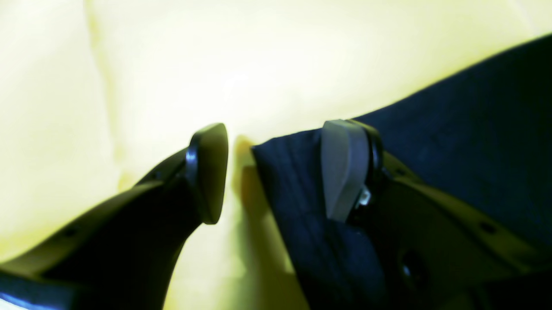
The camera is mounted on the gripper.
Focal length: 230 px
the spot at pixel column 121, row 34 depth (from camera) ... 152 millimetres.
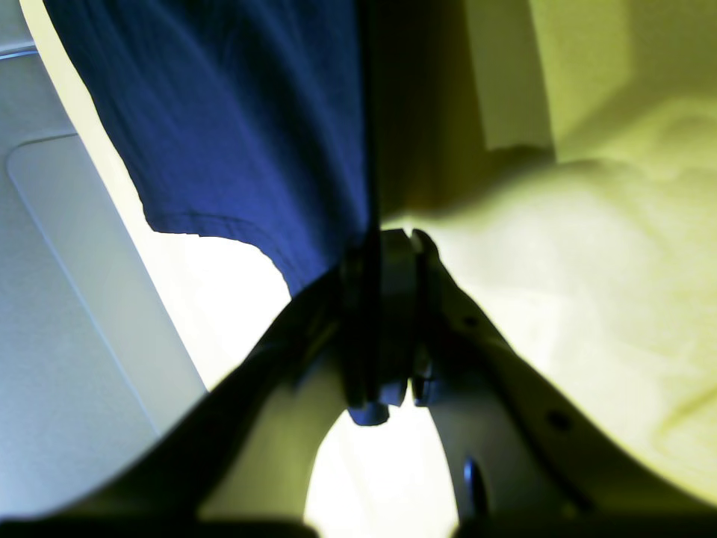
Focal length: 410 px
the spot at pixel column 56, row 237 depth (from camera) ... 581 millimetres.
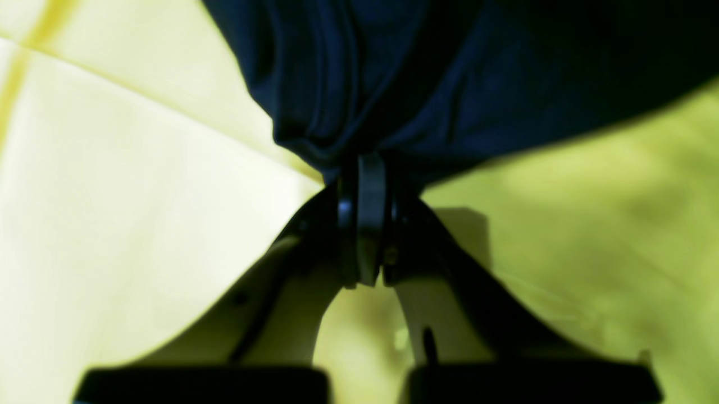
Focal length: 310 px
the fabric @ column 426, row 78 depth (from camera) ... 121 millimetres.
